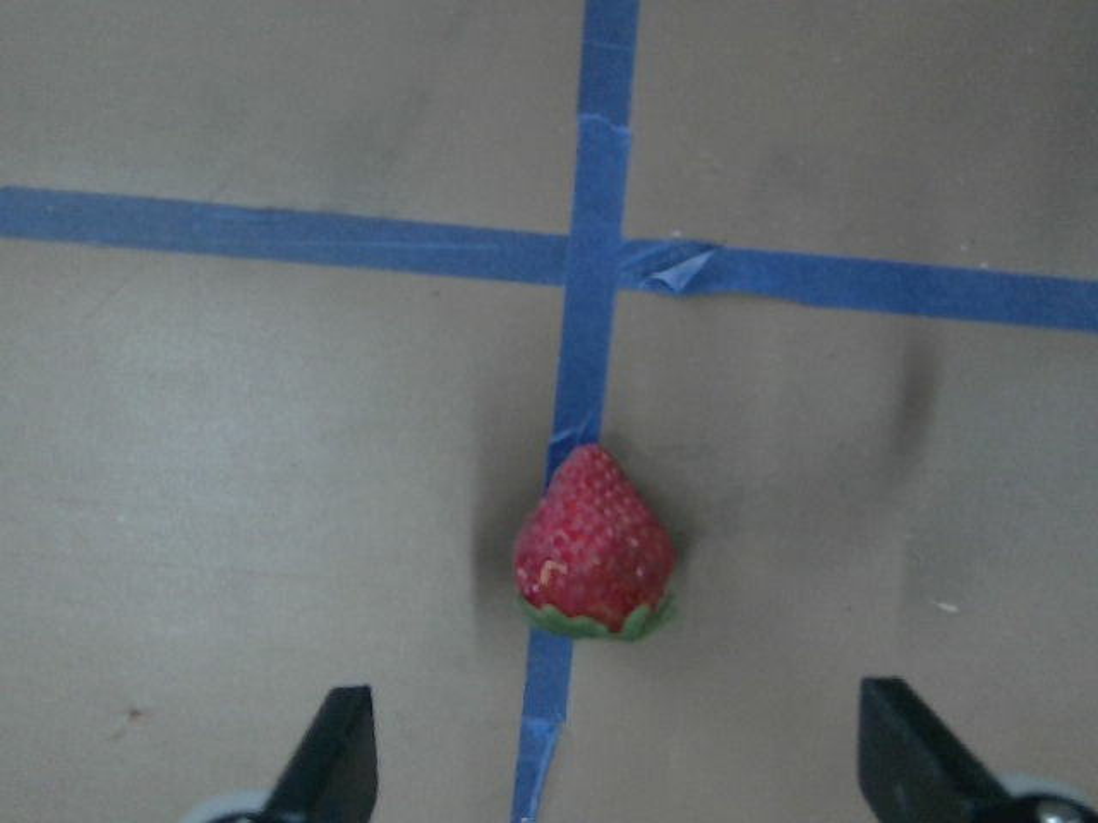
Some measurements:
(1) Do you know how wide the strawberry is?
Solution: 2.9 centimetres
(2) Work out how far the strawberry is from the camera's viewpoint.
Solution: 14.3 centimetres
